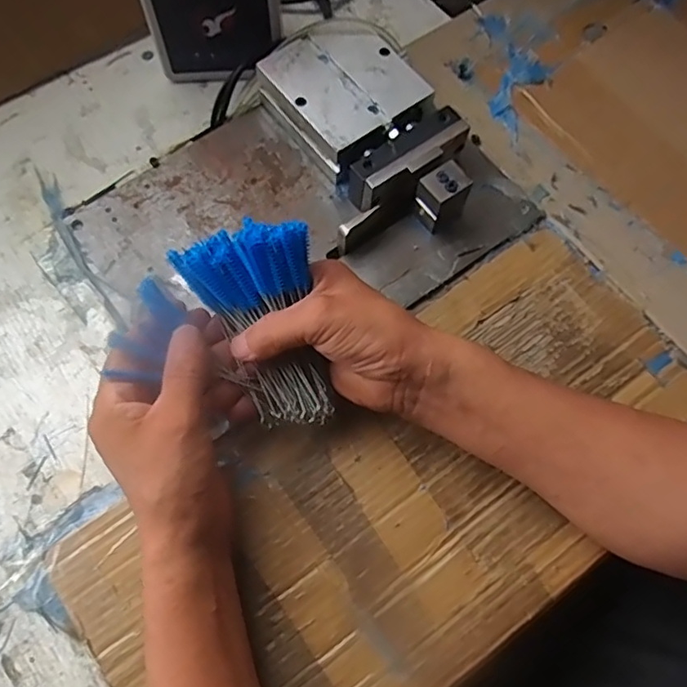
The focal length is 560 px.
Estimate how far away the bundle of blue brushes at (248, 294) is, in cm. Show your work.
Endpoints: (245, 219), (276, 424)
True size ≈ 13.0 cm
Size in pixels = sqrt((276 - 245)^2 + (424 - 219)^2) = 207 px
Depth = focal length * true size / size in pixels = 560 * 13.0 / 207 = 35.2 cm
